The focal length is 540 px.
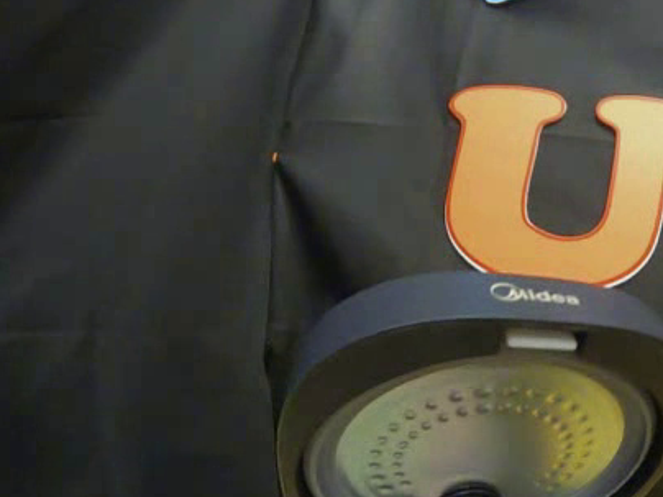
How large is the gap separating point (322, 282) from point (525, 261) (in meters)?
0.31

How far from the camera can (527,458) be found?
0.24m

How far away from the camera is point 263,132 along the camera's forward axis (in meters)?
0.79

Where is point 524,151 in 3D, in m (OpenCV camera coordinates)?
(0.223, -0.143, 0.597)

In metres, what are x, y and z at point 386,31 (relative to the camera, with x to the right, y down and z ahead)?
(0.056, -0.384, 0.739)

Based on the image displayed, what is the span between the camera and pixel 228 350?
763mm

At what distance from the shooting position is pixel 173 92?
2.370 ft

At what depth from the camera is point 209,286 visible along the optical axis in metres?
0.75

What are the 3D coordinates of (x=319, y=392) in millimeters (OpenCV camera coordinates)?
(-6, 62, 193)

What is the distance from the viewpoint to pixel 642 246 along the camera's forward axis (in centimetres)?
49.1

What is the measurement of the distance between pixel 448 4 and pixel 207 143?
1.363ft

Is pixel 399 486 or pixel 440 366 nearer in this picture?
pixel 440 366

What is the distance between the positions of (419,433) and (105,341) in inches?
23.33

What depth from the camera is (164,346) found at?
2.373ft

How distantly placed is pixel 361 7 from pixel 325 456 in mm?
777

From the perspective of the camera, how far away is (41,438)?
0.64 meters

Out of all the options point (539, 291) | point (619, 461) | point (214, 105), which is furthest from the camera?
point (214, 105)

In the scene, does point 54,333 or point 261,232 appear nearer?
point 54,333

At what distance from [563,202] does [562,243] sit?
0.185 feet

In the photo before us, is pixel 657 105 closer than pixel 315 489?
No

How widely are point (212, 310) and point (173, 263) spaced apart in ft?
0.33

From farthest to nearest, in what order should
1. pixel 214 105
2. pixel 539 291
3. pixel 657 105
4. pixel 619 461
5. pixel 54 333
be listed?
pixel 214 105
pixel 54 333
pixel 657 105
pixel 619 461
pixel 539 291

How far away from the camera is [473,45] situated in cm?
66.9
